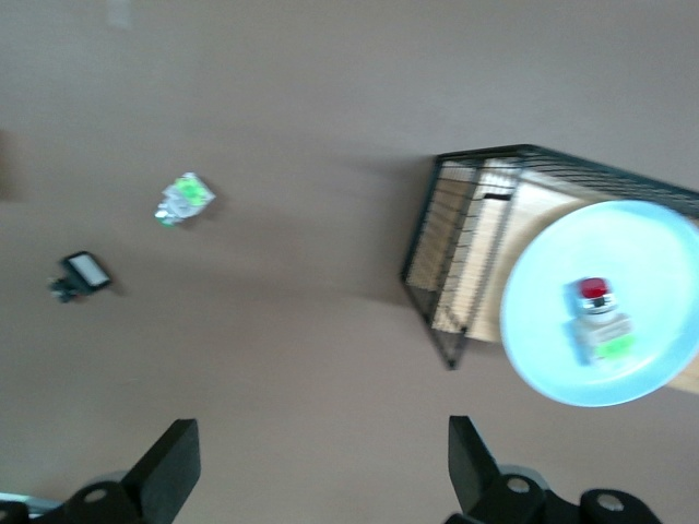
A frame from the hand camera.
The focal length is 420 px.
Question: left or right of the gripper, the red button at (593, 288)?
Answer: Right.

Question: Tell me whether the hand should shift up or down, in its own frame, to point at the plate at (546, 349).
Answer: Down.

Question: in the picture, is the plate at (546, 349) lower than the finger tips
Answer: No.

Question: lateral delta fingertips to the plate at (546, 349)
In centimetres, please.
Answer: Right 18.3 cm.

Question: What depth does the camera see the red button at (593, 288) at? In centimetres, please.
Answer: 34.9 cm.

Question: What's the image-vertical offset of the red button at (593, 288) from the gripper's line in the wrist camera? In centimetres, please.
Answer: Up 2.8 cm.

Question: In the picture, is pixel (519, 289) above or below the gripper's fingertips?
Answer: Above.

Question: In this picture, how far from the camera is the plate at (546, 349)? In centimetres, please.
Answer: 37.7 cm.

